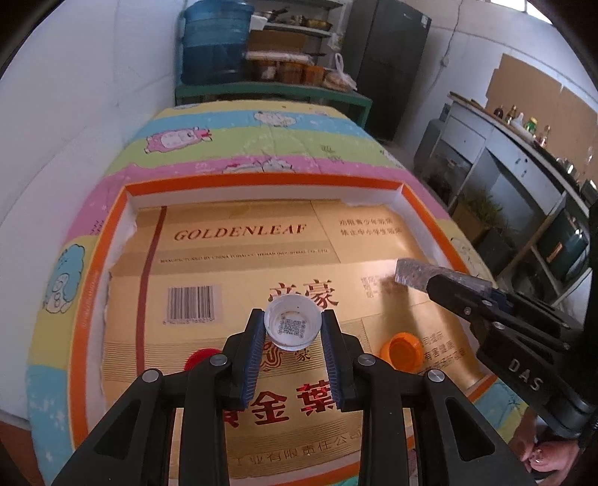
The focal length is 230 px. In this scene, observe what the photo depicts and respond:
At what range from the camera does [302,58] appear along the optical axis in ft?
2.27

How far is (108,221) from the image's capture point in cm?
13.9

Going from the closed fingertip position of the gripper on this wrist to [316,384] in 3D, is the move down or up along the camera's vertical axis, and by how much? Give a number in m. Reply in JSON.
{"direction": "down", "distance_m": 0.043}

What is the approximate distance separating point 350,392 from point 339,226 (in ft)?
0.55

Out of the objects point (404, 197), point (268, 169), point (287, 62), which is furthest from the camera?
point (287, 62)

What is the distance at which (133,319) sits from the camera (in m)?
0.12

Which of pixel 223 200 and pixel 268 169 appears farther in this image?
pixel 268 169

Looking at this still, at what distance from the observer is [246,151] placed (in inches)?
11.73

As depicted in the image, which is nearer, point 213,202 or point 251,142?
point 213,202

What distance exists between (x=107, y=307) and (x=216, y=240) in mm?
103

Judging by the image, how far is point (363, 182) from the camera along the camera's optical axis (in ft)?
0.77

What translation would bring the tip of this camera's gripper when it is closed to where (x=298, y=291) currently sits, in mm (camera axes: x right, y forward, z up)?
(3, 30, 10)

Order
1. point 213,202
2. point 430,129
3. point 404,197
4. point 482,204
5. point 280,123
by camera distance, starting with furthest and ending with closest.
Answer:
point 430,129, point 482,204, point 280,123, point 404,197, point 213,202

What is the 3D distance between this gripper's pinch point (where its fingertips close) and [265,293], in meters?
0.03

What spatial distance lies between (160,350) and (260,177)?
0.545ft

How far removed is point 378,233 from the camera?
22.1 cm

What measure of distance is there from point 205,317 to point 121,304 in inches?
2.55

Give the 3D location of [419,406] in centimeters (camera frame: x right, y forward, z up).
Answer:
(4.5, 6.1, -5.4)

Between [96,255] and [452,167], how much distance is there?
1.65 meters

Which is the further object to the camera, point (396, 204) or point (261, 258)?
point (396, 204)

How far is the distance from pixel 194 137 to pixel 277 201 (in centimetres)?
22.8

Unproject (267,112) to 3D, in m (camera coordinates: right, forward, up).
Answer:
(-0.061, 0.449, 0.326)

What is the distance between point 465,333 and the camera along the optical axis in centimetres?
16.0

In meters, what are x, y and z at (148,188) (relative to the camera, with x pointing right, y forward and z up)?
(-0.136, 0.178, 0.063)

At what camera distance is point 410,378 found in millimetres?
71

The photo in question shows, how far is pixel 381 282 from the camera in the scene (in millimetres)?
179

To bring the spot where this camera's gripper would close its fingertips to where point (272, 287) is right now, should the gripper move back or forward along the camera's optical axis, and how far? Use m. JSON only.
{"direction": "forward", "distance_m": 0.029}
